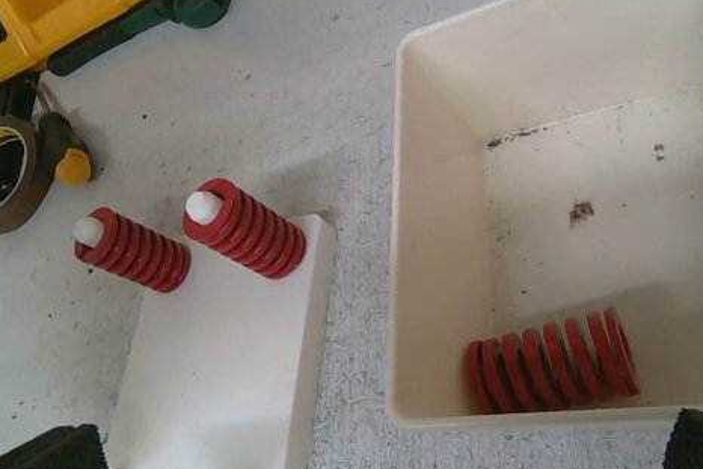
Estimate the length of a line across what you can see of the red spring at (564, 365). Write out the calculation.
Actual size ≈ 5.2 cm
Endpoints: (472, 389), (630, 349)
Size in pixels = √((630 - 472)² + (389 - 349)²) = 163 px
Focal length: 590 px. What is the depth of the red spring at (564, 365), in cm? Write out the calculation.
Distance = focal length · actual size / size in pixels = 590 · 5.2 / 163 = 18.8 cm
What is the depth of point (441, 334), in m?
0.197
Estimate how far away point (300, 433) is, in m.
0.256
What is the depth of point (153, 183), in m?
0.398
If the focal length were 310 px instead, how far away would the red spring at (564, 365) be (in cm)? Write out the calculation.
Distance = focal length · actual size / size in pixels = 310 · 5.2 / 163 = 9.9 cm
